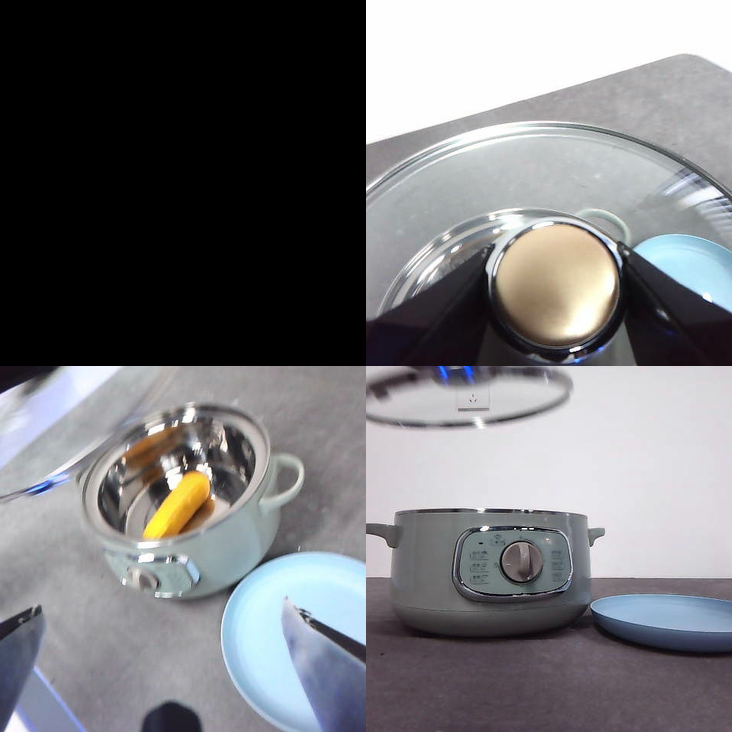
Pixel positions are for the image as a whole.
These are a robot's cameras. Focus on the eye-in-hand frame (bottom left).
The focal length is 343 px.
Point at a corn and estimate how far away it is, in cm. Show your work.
Position in the image: (177, 505)
Endpoints: (165, 499), (190, 518)
Apparent size = sqrt((190 - 165)^2 + (518 - 499)^2) = 31 px
Physical size: about 4.1 cm
Depth = focal length * physical size / apparent size = 343 * 4.1 / 31 = 45.4 cm
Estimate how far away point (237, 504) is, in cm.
35.9
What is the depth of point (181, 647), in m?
0.432
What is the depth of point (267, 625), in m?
0.410
